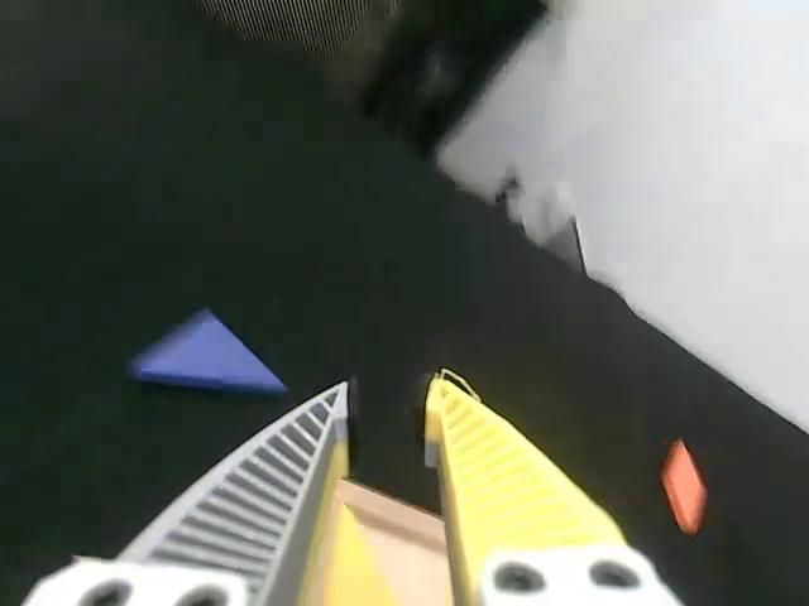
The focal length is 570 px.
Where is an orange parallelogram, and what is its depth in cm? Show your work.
Location: (681, 484)
Edges: (670, 446), (698, 530)
Size in the image = √((698 - 670)² + (530 - 446)²) = 89 px
Real size ≈ 6.2 cm
Distance from the camera = focal length × real size / size in the image = 570 × 6.2 / 89 = 39.7 cm
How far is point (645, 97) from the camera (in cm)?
102.7
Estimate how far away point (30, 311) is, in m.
0.234
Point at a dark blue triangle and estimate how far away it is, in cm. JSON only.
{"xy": [207, 359], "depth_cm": 25.8}
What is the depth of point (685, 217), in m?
0.964
